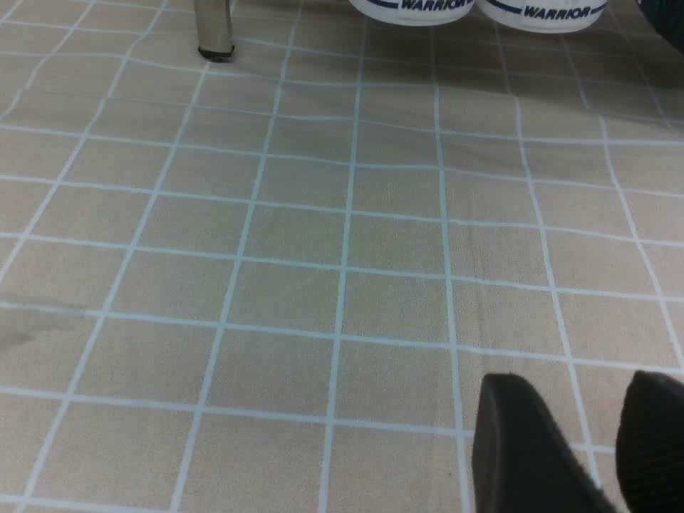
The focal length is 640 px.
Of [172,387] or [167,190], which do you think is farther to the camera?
[167,190]

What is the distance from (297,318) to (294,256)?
0.122 feet

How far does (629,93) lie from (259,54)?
0.244m

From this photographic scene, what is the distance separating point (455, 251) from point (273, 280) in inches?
3.40

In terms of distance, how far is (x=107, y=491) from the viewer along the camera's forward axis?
200 millimetres

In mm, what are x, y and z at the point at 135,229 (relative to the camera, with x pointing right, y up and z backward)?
(-94, 12, -291)

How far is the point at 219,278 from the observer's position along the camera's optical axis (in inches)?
10.76

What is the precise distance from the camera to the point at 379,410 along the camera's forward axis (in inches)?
9.10

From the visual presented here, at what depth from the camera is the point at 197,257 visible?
0.282m

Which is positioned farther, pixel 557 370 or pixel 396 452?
pixel 557 370

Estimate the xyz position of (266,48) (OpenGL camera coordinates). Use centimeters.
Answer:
(-5.1, 14.1, -43.7)

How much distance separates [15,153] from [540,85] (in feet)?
1.045

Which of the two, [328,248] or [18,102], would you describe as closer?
[328,248]

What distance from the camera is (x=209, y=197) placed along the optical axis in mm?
313

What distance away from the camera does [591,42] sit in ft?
1.592

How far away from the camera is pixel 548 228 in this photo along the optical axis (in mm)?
318

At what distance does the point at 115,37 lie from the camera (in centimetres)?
42.9

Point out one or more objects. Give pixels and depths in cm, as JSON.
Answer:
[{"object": "shelf leg", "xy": [214, 29], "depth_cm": 40.0}]
